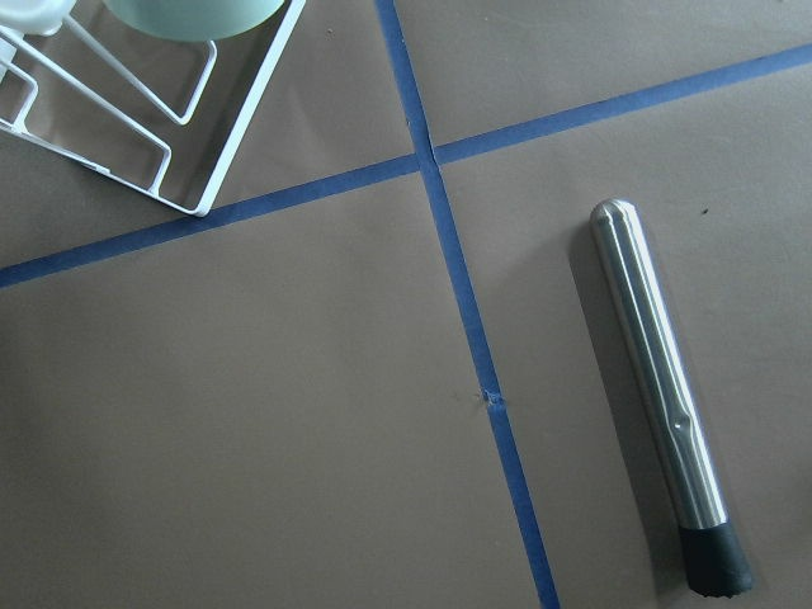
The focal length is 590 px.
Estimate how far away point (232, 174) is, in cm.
31.3
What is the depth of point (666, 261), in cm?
31.6
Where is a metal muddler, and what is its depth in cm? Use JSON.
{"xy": [660, 379], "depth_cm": 29.9}
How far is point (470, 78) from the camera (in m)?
0.313
